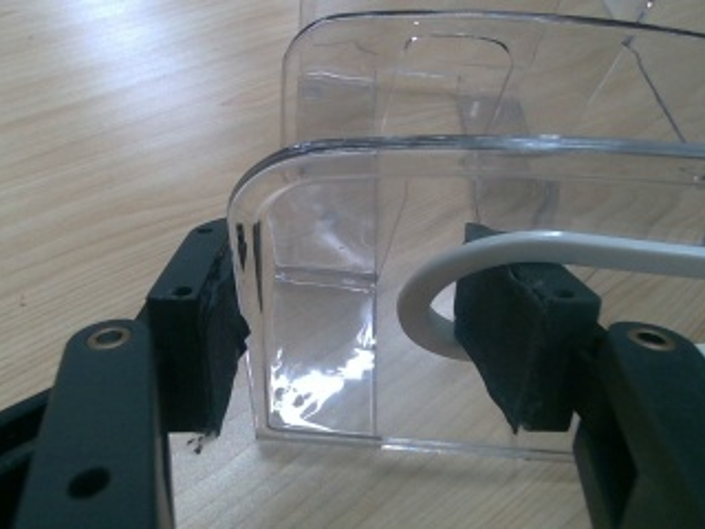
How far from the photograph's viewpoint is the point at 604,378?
73 millimetres

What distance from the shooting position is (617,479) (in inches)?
2.74

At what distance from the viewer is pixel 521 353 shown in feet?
0.280

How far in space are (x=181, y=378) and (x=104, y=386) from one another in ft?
0.060

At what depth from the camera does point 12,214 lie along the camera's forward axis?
0.745ft

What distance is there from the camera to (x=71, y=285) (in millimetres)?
209

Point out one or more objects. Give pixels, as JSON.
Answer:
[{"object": "white cable", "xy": [560, 250]}]

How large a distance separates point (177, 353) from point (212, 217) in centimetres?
17.2

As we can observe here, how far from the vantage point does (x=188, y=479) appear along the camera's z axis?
17.0 cm

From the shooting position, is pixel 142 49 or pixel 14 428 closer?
pixel 14 428

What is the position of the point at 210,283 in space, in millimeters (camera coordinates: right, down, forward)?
(-25, 3, 83)

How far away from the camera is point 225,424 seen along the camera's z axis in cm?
18.3

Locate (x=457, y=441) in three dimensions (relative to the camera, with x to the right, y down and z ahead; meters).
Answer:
(0.041, 0.070, 0.190)

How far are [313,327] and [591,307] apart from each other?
146 mm

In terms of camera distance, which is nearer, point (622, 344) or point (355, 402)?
point (622, 344)

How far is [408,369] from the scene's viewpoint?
0.672ft

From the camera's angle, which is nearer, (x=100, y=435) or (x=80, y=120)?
(x=100, y=435)
